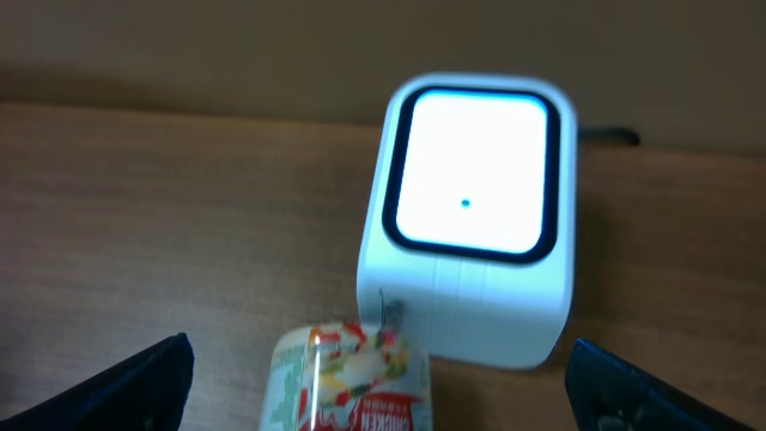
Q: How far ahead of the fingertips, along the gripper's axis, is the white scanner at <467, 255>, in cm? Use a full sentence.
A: The gripper's remaining advance to be level with the white scanner at <467, 255> is 7.3 cm.
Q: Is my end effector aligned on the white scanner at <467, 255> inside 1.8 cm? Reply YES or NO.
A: NO
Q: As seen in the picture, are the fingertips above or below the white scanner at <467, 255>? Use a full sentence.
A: In the picture, the fingertips are below the white scanner at <467, 255>.
